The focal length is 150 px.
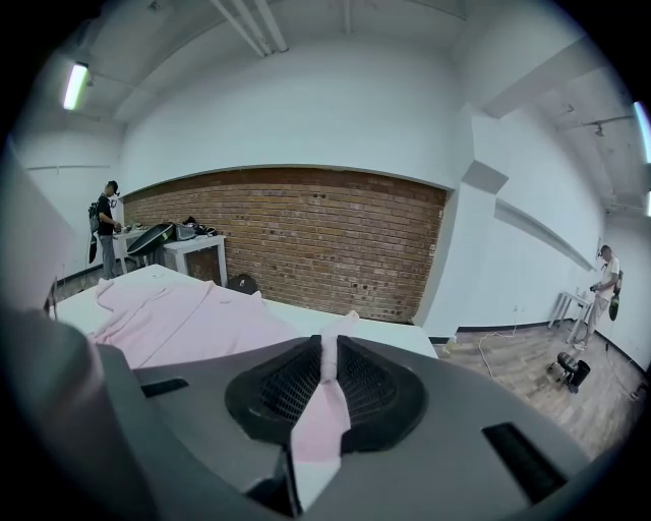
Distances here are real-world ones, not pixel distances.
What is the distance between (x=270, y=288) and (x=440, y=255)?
1.662 meters

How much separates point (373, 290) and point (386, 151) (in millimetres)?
1195

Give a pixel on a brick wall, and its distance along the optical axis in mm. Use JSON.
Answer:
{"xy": [304, 238], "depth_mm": 1357}

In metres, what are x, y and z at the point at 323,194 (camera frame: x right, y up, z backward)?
(-0.045, 0.576, -1.236)

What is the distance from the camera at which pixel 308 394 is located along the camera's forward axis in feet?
0.279

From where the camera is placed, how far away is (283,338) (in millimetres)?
299

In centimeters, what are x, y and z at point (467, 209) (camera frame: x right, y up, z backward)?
(109.4, 42.6, -93.5)

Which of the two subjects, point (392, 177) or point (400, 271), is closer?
point (392, 177)

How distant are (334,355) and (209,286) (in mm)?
516

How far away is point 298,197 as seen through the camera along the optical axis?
126.4cm

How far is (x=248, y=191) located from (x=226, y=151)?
18.15 inches

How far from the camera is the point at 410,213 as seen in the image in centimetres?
119.0

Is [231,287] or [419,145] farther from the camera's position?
[231,287]

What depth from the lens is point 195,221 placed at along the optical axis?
56.54 inches

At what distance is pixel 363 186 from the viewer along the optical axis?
1181 millimetres

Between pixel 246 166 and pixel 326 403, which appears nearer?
pixel 326 403

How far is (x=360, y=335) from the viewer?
349 millimetres

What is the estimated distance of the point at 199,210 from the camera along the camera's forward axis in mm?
1394
